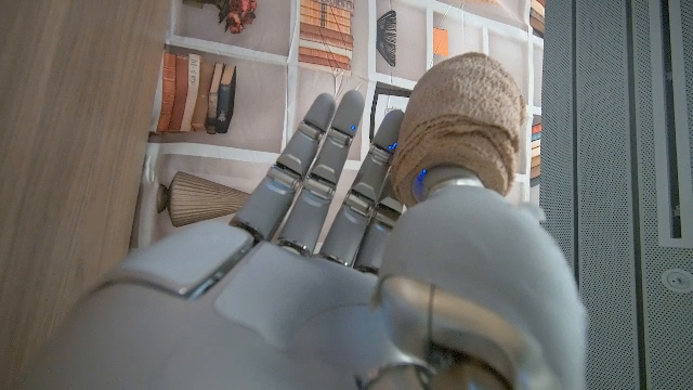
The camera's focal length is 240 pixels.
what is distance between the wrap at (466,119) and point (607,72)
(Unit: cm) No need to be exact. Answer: 155 centimetres
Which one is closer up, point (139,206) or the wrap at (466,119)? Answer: The wrap at (466,119)
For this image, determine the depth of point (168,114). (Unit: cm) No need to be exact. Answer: 39 centimetres
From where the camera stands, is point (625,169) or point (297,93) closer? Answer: Point (297,93)
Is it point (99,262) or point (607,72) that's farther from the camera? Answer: Point (607,72)
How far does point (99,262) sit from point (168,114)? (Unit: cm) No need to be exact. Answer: 22 centimetres
